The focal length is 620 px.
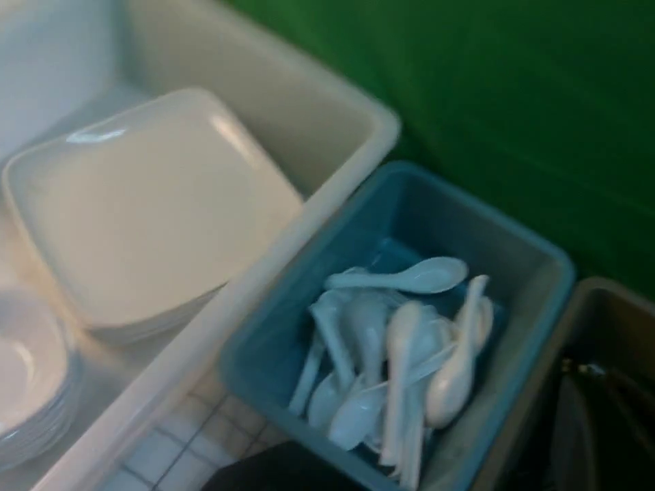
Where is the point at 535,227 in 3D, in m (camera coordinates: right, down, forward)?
(0.206, -0.018, 0.601)

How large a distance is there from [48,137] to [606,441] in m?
0.744

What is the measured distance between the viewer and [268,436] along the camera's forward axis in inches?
22.02

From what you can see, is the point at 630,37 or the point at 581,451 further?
the point at 630,37

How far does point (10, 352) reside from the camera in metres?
0.513

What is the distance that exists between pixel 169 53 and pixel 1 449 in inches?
17.38

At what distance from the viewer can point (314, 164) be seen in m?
0.682

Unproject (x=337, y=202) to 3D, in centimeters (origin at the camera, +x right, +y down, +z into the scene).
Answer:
(0.9, -3.8, 54.1)

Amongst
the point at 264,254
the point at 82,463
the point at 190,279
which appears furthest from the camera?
the point at 190,279

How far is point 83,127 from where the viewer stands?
0.739m

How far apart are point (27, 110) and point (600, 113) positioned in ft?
1.896

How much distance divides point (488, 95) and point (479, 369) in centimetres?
26.3

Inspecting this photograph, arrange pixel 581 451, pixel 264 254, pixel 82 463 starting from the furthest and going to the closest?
pixel 264 254, pixel 82 463, pixel 581 451

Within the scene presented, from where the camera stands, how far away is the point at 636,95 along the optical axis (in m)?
0.453

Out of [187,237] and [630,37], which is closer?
[630,37]

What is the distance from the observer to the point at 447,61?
1.762 ft

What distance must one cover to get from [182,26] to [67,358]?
36.7 centimetres

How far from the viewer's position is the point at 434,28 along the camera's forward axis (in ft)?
1.716

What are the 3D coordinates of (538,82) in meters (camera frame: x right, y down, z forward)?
(0.172, -0.133, 0.497)

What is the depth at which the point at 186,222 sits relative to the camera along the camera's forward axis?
640 mm

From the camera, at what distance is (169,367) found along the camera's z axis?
0.439 meters

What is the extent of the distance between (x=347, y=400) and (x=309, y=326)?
0.090 meters
